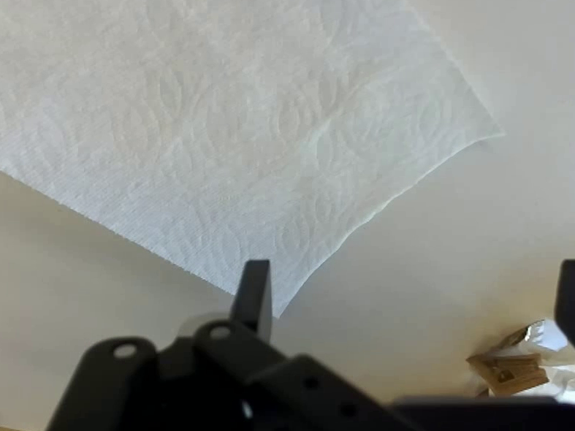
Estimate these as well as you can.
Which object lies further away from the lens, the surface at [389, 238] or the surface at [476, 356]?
the surface at [476, 356]
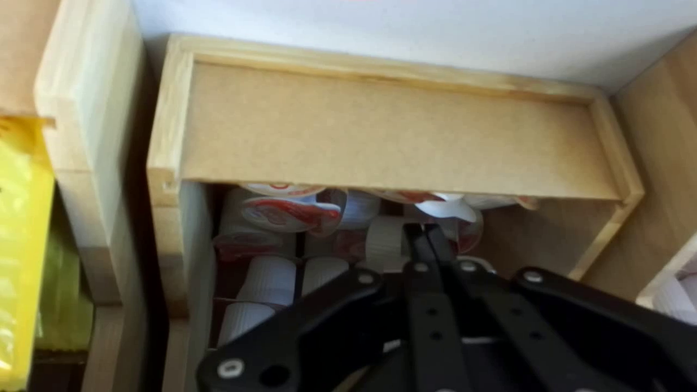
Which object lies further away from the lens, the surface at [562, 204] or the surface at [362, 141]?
the surface at [562, 204]
